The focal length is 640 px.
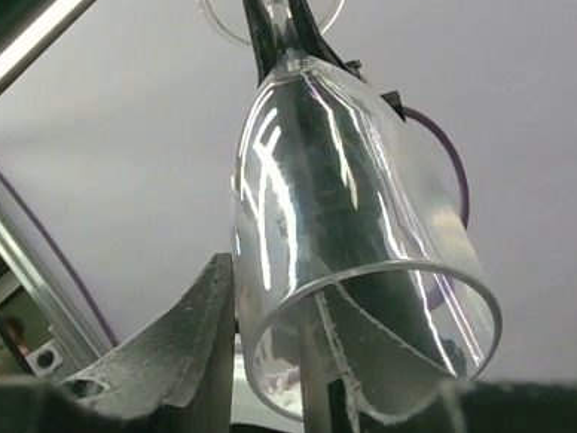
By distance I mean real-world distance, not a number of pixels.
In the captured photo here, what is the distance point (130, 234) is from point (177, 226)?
71 mm

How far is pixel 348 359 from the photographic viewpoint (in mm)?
86

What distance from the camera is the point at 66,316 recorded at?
89.1 cm

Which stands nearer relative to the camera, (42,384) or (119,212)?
(42,384)

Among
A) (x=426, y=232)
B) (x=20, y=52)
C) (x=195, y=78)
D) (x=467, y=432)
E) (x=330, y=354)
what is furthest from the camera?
(x=20, y=52)

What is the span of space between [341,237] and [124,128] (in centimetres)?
80.2

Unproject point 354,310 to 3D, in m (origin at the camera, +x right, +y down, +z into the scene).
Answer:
(0.011, 0.015, 0.107)

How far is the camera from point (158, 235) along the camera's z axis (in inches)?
35.16

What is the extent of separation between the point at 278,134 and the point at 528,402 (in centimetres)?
14.4

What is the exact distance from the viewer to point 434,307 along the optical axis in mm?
150

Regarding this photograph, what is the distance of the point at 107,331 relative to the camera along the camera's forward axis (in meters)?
0.911

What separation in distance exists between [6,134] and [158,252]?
28.9 centimetres

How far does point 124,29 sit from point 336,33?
0.977 ft

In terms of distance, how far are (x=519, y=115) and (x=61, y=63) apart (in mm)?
629

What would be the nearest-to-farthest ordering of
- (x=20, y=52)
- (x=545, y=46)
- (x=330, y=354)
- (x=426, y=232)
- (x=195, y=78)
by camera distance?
(x=330, y=354)
(x=426, y=232)
(x=545, y=46)
(x=195, y=78)
(x=20, y=52)

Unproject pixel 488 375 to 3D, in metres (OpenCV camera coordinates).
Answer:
(0.254, 0.202, 0.829)

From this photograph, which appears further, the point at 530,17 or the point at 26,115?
the point at 26,115

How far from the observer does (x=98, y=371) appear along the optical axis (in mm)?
82

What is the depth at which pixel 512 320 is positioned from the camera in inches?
32.27

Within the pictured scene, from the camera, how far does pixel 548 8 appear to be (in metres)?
0.791

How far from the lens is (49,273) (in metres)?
0.906

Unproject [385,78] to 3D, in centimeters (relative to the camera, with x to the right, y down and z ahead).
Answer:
(12.6, -18.0, 83.0)

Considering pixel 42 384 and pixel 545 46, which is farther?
pixel 545 46
